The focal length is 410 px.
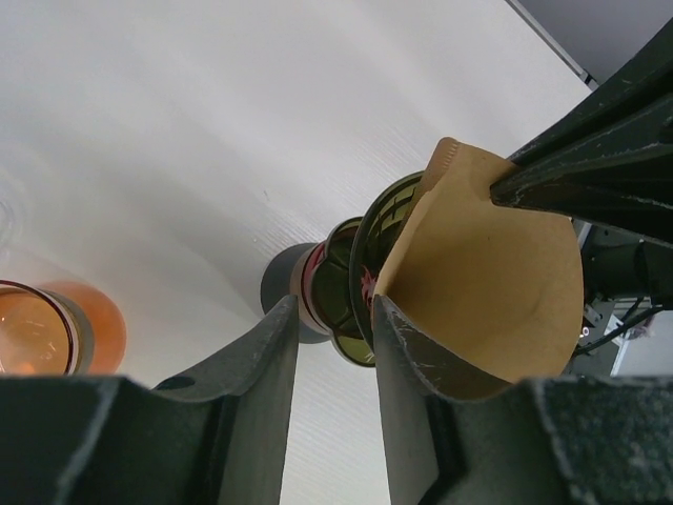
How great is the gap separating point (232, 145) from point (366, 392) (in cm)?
25.9

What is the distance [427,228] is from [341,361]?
0.222 meters

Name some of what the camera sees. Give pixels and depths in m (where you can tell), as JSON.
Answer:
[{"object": "filter", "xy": [494, 274], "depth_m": 0.200}, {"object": "dripper", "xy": [342, 279]}]

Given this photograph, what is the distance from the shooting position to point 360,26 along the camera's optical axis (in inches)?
17.27

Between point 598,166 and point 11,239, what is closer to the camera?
point 598,166

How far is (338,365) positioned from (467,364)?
0.991 ft

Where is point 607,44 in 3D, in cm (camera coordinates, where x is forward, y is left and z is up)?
(57.9, -38.0, 30.1)

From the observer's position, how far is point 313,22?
41.9 centimetres

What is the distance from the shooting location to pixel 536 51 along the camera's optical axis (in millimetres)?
535

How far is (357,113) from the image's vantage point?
16.62 inches

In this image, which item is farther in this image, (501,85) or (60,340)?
(501,85)

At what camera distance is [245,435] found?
0.072 metres

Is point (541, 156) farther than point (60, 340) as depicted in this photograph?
No

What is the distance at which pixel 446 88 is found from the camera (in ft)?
1.539

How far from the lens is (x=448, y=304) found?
20.6 cm

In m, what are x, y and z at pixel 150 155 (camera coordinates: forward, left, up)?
(0.346, 0.160, 0.085)

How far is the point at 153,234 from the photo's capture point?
1.109 feet

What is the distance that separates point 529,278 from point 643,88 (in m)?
0.090
